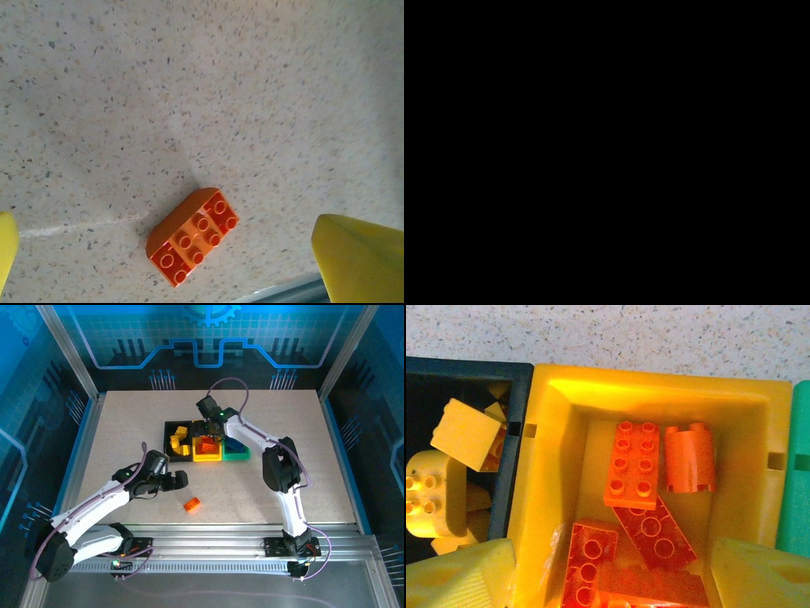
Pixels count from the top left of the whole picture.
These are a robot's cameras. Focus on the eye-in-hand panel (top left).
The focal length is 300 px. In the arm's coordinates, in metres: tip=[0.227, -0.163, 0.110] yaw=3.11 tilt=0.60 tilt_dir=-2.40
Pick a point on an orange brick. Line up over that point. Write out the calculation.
Orange brick: at (193, 246)
Where the gripper would land: (94, 164)
Gap right in the picture ~ 0.061 m
Gap up in the picture ~ -0.056 m
Picture right, in the arm's axes = (cos(yaw), sin(yaw)) = (cos(3.11), sin(3.11)) = (-1.000, 0.032)
Picture up, in the arm's axes = (-sin(yaw), cos(yaw)) = (-0.032, -1.000)
Move = gap right * picture right + gap up * picture up = 0.061 * (-1.000, 0.032) + (-0.056) * (-0.032, -1.000) = (-0.059, 0.058) m
Target = tip + move = (0.227, -0.163) + (-0.059, 0.058) = (0.168, -0.105) m
Distance to move = sqrt((-0.059)**2 + 0.058**2) = 0.083 m
Lined up before moving (within 0.02 m)? 0.083 >= 0.02, so no
